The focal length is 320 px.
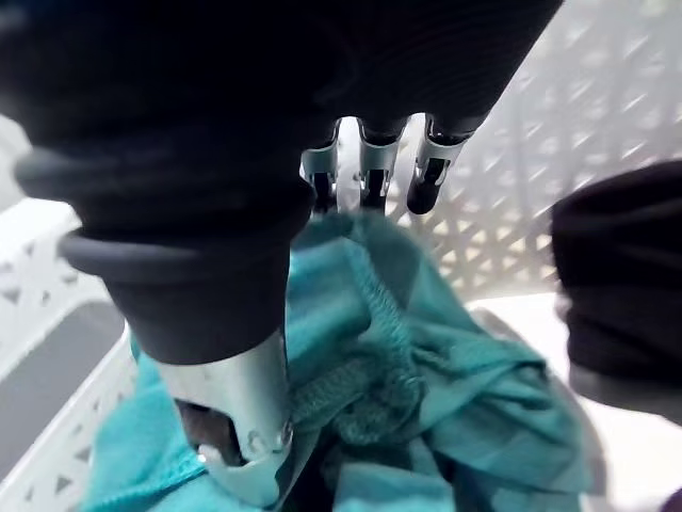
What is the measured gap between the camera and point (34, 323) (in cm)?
18.9

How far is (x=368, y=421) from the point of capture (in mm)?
104

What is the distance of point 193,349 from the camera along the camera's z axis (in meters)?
0.063

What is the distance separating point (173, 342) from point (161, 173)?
0.107 ft

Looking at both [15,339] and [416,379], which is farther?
[15,339]

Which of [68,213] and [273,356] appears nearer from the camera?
[273,356]

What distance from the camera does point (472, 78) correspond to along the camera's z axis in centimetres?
6.2

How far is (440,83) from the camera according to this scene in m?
0.063

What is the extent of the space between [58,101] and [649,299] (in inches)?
6.01

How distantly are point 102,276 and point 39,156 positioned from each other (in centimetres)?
2.0

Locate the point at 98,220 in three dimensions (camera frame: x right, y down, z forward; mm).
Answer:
(-37, -8, 51)

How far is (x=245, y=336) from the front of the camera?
6.5 cm

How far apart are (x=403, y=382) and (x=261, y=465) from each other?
0.050 metres

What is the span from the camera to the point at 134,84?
40 mm

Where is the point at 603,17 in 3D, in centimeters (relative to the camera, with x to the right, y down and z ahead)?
(7.7, -7.1, 8.8)

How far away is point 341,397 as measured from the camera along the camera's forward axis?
0.339 ft

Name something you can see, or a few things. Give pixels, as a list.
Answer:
- teal cloth (478, 395)
- black cloth (629, 266)
